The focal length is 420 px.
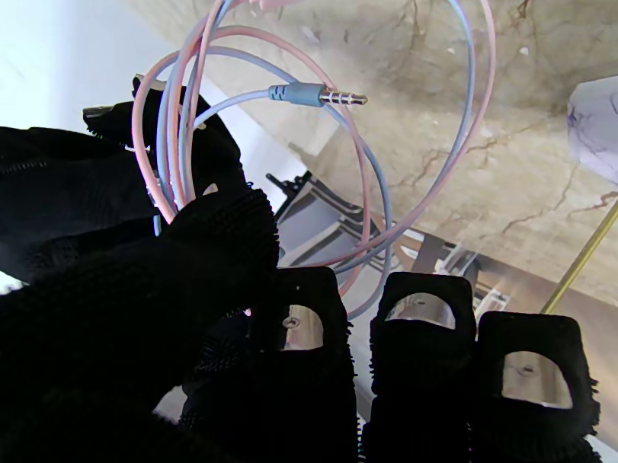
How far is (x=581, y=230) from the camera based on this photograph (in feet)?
1.144

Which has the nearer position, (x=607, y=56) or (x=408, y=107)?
(x=607, y=56)

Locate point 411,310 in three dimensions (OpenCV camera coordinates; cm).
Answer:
(2.4, 1.8, 9.5)

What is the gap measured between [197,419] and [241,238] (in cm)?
5.1

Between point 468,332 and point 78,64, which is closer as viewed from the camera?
point 468,332

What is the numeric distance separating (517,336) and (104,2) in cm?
156.3

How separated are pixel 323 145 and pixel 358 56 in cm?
31.7

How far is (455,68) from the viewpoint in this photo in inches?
10.90

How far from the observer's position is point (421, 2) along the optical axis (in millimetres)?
247

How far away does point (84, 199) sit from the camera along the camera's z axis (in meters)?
0.144

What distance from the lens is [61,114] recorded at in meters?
1.410

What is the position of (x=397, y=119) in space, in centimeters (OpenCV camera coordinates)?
(8.5, -10.6, 40.4)

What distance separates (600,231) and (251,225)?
19.2cm

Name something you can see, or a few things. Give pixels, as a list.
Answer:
- earphone cable [379, 160]

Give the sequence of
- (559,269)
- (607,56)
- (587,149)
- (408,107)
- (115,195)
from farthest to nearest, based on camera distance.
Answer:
(559,269) > (408,107) > (587,149) > (607,56) > (115,195)

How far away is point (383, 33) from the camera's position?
0.983 ft

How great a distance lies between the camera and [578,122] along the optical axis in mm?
220

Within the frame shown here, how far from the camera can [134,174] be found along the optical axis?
5.83 inches
